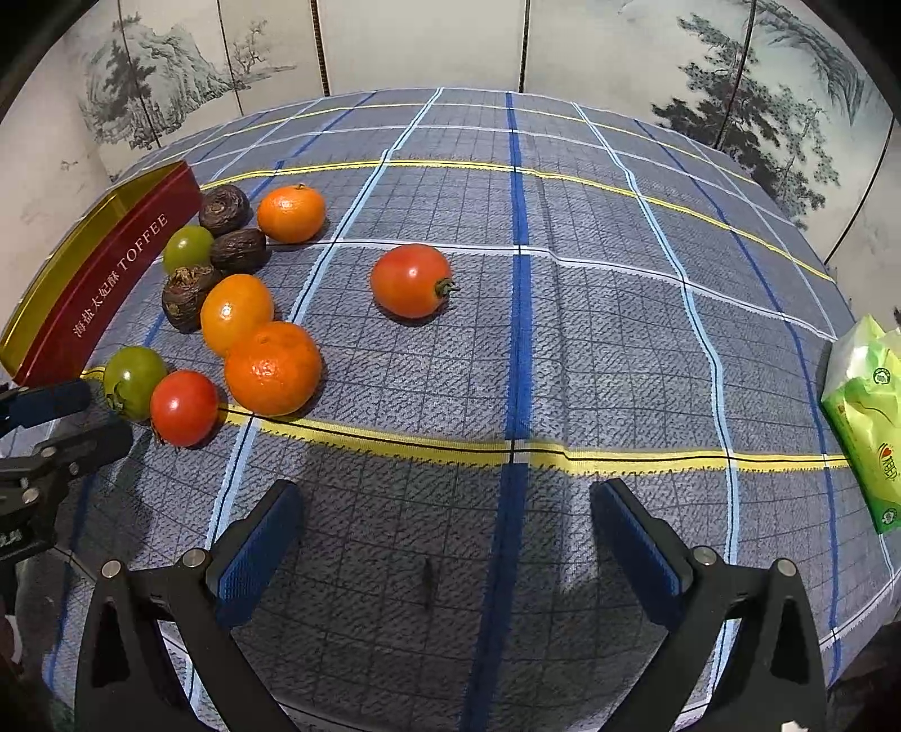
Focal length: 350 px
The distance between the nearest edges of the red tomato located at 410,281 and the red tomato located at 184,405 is 77 mm.
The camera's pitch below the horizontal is 58 deg.
